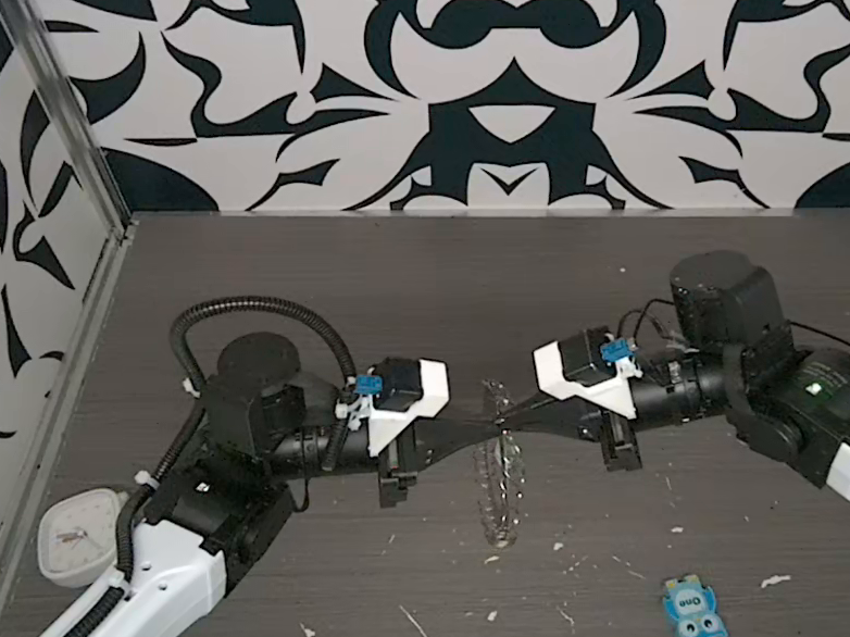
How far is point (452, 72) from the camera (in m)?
1.089
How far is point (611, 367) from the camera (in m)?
0.555
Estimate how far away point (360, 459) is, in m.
0.628
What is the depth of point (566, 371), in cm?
55.1
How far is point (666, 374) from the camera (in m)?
0.606
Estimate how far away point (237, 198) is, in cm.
125.3
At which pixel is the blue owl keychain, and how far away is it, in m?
(692, 608), 0.850 m
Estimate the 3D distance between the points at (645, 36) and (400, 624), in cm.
76.1
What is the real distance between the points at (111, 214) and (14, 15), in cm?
32.7
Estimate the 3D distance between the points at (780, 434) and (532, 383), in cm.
16.5
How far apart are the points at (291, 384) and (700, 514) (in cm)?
55.9
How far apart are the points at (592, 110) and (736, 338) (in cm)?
64.7
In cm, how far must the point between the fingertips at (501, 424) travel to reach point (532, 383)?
10.5
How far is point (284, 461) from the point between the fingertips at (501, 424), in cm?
17.0
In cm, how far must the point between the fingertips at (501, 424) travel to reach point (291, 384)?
17.4
